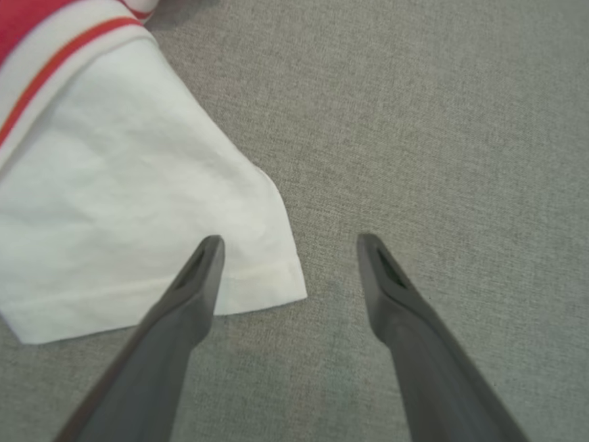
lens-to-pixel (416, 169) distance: 168mm
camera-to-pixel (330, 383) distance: 143mm
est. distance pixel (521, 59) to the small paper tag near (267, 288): not in frame
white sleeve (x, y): (116, 212)
